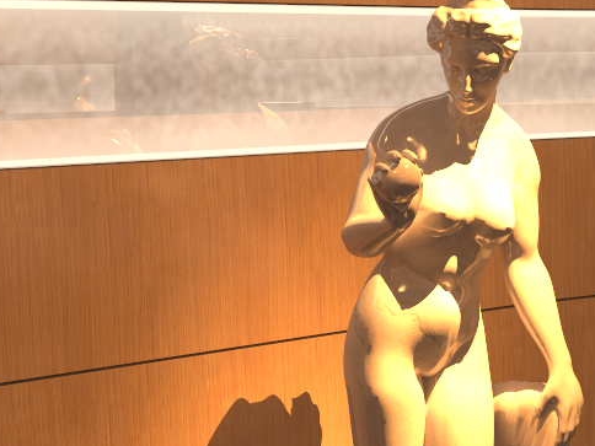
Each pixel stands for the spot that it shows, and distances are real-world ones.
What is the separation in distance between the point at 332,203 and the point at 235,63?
486 millimetres

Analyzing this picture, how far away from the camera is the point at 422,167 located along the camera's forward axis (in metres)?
2.44

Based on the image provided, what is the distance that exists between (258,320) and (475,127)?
857mm

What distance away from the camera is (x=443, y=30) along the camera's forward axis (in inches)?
92.4

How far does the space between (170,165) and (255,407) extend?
71cm

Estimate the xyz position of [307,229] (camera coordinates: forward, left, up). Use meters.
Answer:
(3.02, -0.03, -0.02)

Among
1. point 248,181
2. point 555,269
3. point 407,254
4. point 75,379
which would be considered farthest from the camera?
point 555,269

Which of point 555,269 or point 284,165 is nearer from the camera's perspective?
point 284,165

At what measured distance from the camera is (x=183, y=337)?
2866 millimetres

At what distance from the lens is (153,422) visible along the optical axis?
9.34 feet

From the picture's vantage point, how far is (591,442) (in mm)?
3582

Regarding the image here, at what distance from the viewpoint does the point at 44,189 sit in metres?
2.65

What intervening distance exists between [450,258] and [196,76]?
83 centimetres

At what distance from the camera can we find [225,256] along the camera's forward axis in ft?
9.52

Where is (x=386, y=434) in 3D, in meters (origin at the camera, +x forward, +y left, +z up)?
(2.49, -0.20, -0.48)

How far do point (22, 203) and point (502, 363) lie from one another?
158 centimetres

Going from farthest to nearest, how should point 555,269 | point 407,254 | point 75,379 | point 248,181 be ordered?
1. point 555,269
2. point 248,181
3. point 75,379
4. point 407,254

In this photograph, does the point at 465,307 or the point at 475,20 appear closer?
the point at 475,20

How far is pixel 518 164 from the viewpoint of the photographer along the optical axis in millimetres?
2529

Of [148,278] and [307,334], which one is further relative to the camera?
[307,334]

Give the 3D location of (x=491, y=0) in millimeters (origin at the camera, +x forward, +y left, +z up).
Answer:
(2317, -416, 478)

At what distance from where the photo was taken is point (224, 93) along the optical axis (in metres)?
2.86

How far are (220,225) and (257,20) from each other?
0.55m
